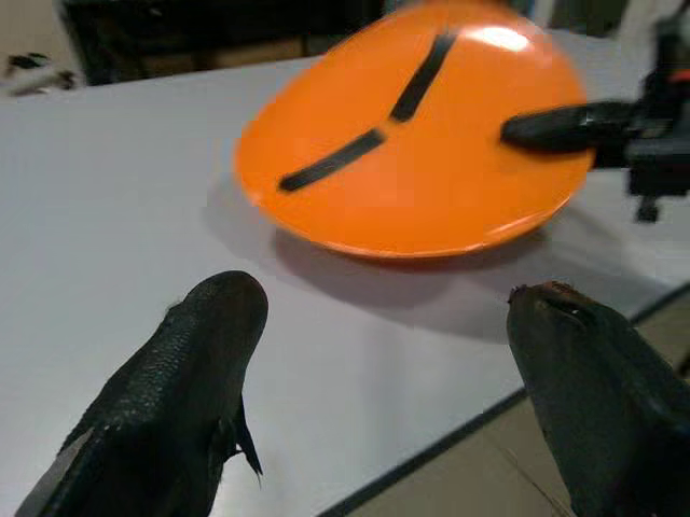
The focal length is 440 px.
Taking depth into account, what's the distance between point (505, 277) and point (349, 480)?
roughly 157 mm
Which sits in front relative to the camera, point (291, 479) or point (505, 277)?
point (291, 479)
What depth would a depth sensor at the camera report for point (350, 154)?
roughly 306 mm
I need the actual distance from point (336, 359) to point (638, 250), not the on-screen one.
roughly 221 mm
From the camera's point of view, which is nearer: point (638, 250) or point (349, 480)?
point (349, 480)
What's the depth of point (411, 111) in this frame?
roughly 306 mm
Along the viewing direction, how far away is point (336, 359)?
roughly 225 mm
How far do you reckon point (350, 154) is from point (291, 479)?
roughly 209 mm
